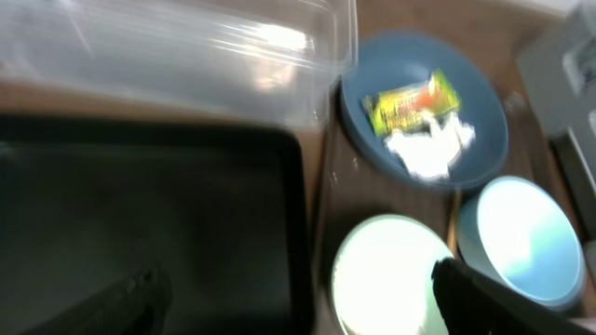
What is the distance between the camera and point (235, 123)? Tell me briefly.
Approximately 0.313 m.
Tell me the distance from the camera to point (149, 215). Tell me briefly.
Approximately 0.258 m.
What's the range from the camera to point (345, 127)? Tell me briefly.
0.330 m from the camera.
